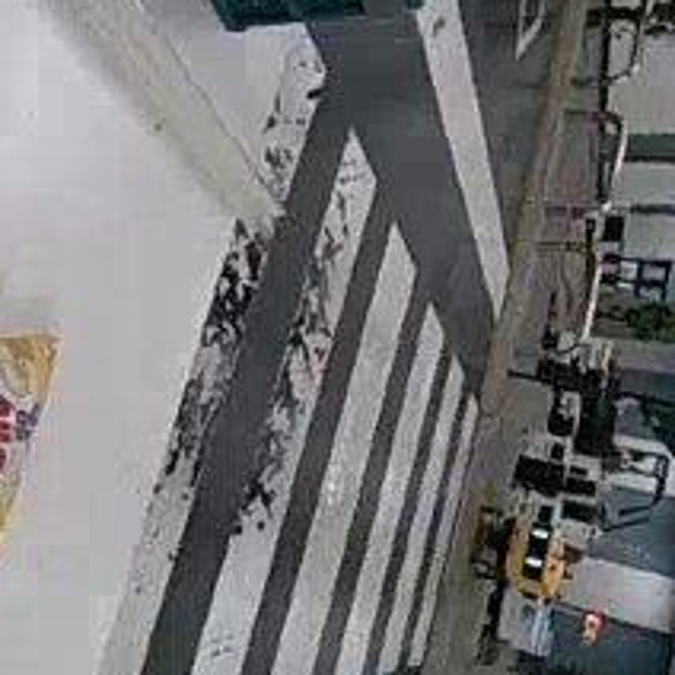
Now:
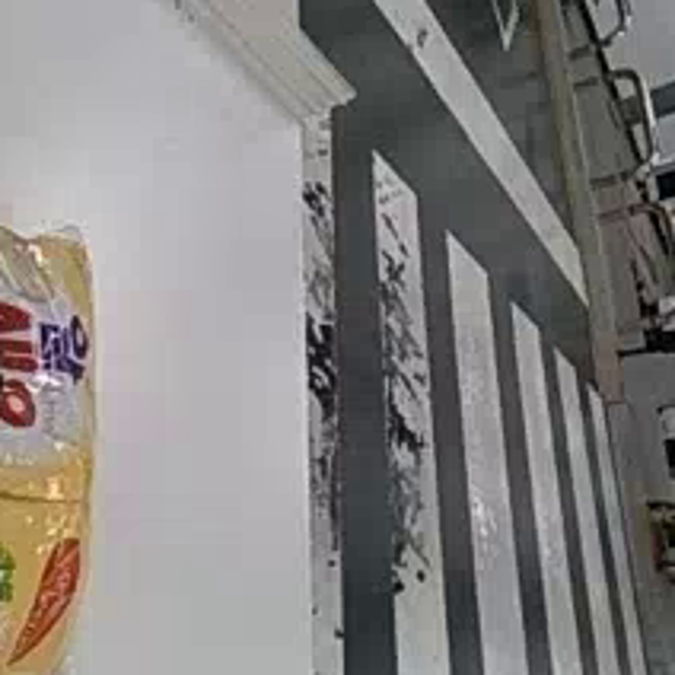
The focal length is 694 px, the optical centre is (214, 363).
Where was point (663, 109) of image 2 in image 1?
[636, 156]
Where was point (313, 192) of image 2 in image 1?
[280, 158]
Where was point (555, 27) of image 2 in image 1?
[571, 47]
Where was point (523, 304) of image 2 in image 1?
[439, 307]
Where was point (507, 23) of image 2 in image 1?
[528, 29]
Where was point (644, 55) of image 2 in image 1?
[638, 103]
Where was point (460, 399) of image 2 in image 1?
[349, 380]
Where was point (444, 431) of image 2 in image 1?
[325, 406]
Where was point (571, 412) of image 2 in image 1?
[446, 413]
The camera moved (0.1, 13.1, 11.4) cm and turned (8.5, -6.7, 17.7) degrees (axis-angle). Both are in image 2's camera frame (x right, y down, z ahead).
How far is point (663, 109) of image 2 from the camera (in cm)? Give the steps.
In image 1: (636, 156)
Lens distortion: small
Without the rotation = (636, 156) rotated by (-8.5, 6.7, -17.7) degrees = (659, 119)
Shift in y = 119 - 109 = 10 px
Pixels from centre = 119 - 363 = -244 px
Depth = (focal length * move down - pixels from centre * move ahead) / shift = (694 * 13.1 - (-244) * 11.4) / 10 = (9091.4 - (-2781.6)) / 10 = 11873 / 10 = 1187.3 cm
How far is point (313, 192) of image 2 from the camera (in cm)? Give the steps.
In image 1: (280, 158)
Lens distortion: small
Without the rotation = (280, 158) rotated by (-8.5, 6.7, -17.7) degrees = (309, 240)
Shift in y = 240 - 192 = 48 px
Pixels from centre = 240 - 363 = -123 px
Depth = (focal length * move down - pixels from centre * move ahead) / shift = (694 * 13.1 - (-123) * 11.4) / 48 = (9091.4 - (-1402.2)) / 48 = 10493.6 / 48 = 218.6 cm
